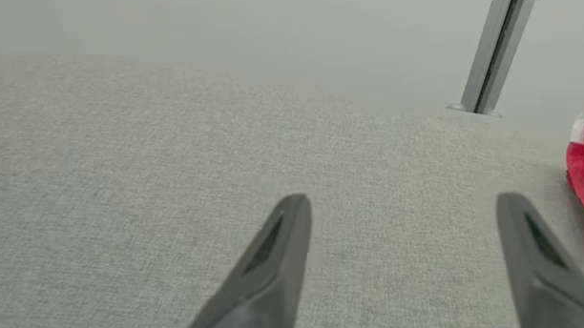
Input: The surface at 76,144 and the surface at 188,46: which of them is farther from the lens?
Output: The surface at 188,46.
Input: is the surface at 565,0 closer than 10 in to the camera
Return a boolean.
Output: False
Input: Out of the surface at 271,282 and the surface at 393,124, which one is the farther away?
Output: The surface at 393,124.
Input: In this picture, how far from the camera is the surface at 469,60? Measure in inches.
Output: About 30.2 in.
Input: Work out how far the surface at 274,318 is from the camera's viewpoint. Measure in inches.
Output: About 3.3 in.
